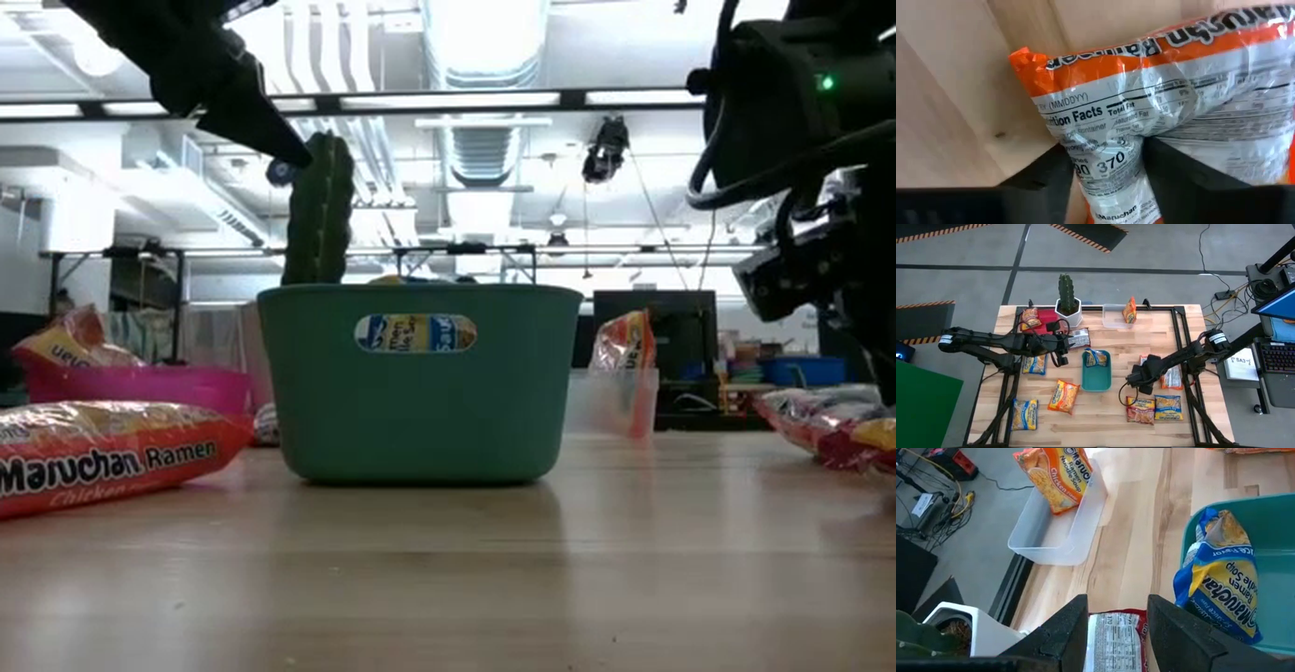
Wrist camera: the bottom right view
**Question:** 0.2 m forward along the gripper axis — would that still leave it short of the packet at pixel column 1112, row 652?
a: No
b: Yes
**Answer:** a

